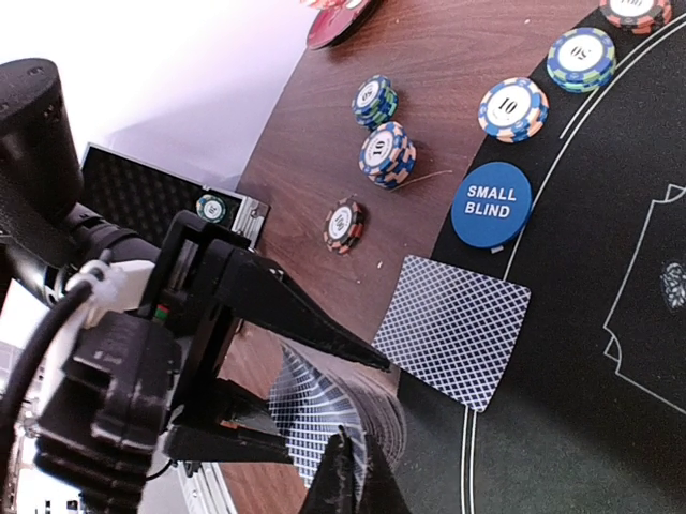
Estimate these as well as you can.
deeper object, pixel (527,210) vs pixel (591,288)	pixel (527,210)
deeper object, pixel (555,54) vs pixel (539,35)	pixel (539,35)
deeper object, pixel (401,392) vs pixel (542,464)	pixel (401,392)
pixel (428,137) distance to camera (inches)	9.4
